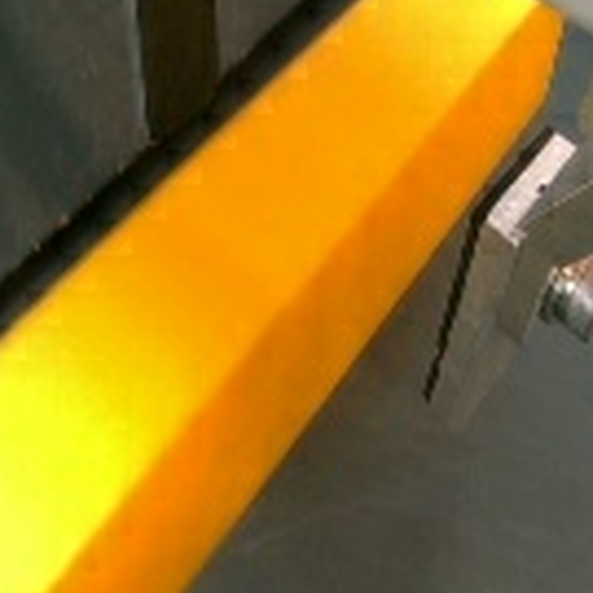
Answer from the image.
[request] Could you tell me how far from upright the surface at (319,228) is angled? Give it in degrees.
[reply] approx. 89 deg
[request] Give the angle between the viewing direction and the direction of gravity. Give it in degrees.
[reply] approx. 45 deg
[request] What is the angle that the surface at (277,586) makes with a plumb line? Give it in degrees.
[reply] approx. 90 deg
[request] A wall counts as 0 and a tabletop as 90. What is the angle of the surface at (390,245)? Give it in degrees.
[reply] approx. 1 deg
